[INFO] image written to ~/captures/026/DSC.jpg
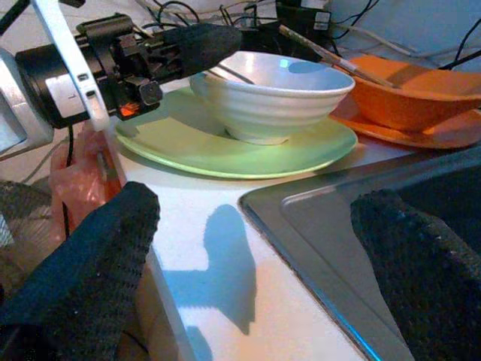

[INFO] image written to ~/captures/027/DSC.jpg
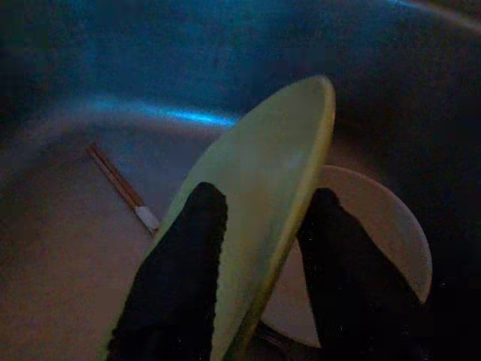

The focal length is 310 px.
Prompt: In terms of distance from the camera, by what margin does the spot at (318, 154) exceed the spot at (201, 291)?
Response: 0.023 metres.

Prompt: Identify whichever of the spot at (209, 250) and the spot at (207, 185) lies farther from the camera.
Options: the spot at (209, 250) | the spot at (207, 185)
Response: the spot at (207, 185)

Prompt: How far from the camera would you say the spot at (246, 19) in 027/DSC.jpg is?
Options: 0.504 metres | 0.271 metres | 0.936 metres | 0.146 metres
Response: 0.271 metres

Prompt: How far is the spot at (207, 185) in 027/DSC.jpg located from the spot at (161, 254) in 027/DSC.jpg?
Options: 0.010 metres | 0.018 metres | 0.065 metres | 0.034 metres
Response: 0.034 metres

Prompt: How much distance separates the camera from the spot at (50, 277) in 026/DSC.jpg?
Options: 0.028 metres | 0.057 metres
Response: 0.057 metres

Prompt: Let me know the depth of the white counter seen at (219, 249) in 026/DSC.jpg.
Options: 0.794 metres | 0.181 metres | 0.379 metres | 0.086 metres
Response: 0.181 metres

